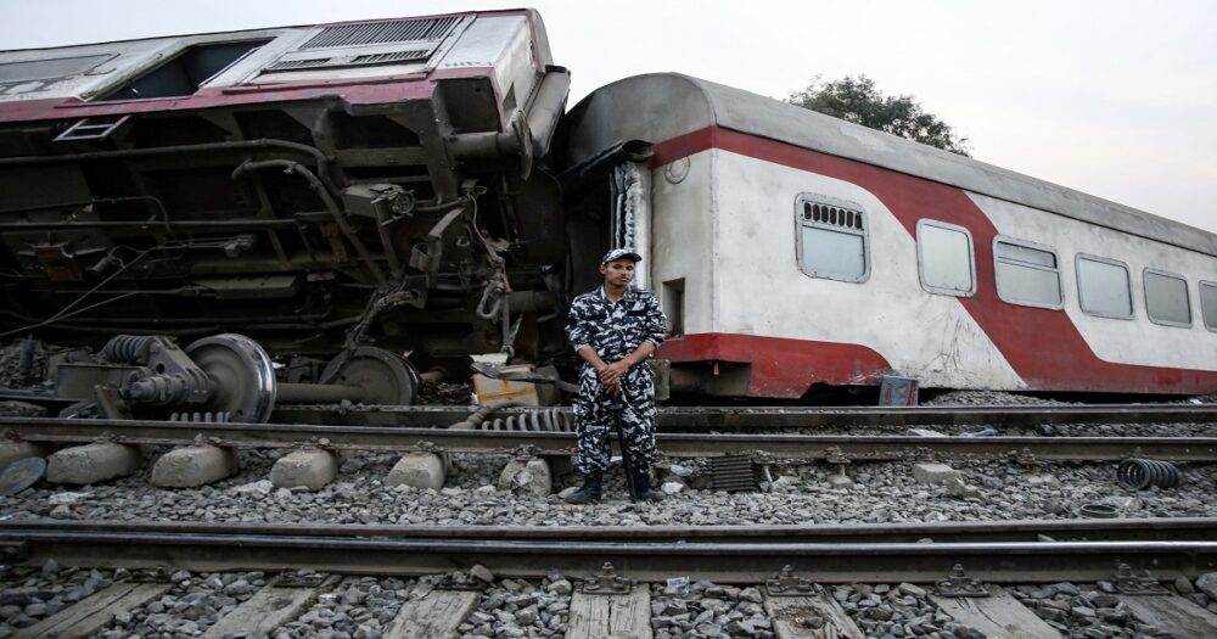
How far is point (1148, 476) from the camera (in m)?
3.941
